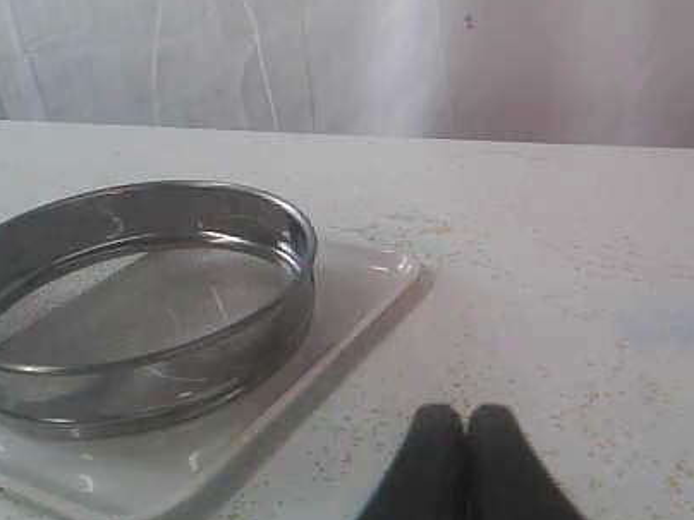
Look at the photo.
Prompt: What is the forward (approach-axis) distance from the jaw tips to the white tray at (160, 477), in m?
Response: 0.236 m

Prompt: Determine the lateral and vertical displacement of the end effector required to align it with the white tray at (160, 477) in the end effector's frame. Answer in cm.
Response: left 13.3 cm; down 16.6 cm

